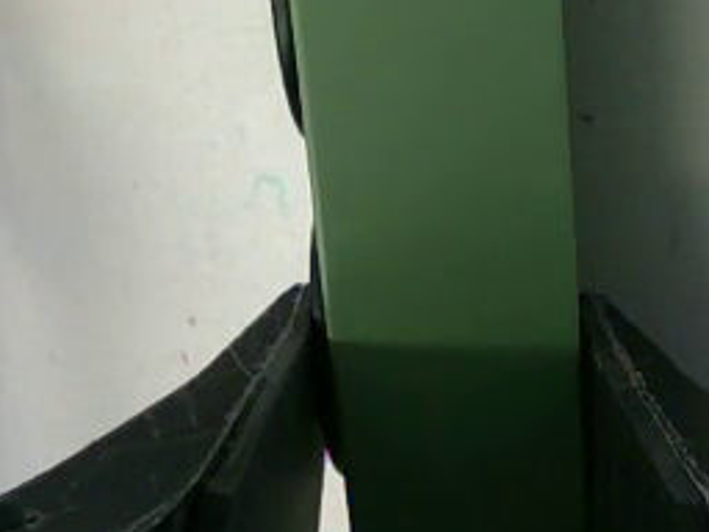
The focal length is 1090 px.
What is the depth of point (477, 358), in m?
0.121
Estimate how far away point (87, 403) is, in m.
0.366
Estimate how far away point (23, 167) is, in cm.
36.6
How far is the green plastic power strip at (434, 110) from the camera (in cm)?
11.2
